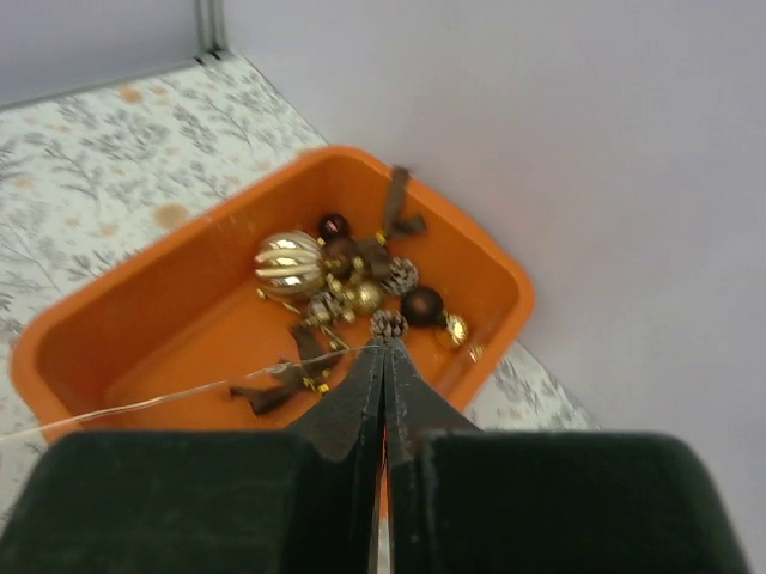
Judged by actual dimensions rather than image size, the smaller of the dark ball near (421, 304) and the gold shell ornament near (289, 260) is the dark ball.
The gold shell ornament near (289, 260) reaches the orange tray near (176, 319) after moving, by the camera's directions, 10.6cm to the left, 5.8cm down and 0.9cm back.
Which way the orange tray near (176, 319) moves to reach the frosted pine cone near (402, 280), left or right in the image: right.
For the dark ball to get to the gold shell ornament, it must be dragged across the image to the left.
